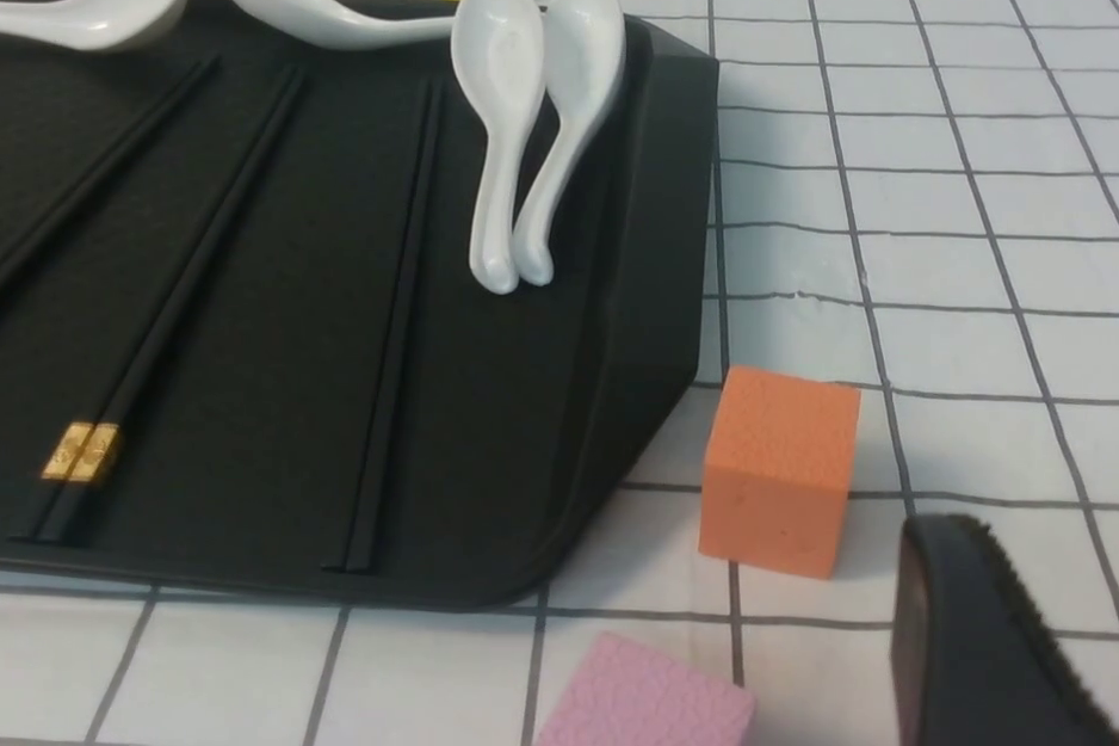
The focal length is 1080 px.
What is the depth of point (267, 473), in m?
0.312
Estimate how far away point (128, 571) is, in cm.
27.9
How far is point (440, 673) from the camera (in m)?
0.263
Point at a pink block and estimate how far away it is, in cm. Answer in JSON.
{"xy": [641, 700], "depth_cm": 22.7}
